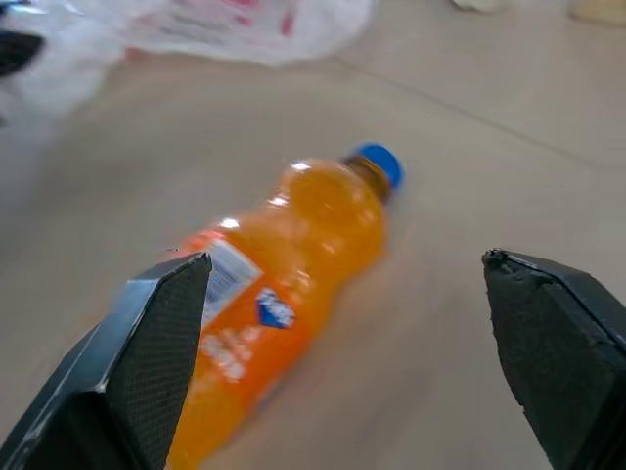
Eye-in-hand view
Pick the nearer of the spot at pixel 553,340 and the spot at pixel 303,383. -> spot at pixel 553,340
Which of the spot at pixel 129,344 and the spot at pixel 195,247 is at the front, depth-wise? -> spot at pixel 129,344
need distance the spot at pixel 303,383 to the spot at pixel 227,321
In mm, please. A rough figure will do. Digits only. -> 45
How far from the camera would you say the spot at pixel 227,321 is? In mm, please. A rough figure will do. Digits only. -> 129
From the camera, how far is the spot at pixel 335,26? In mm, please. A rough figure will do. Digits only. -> 339
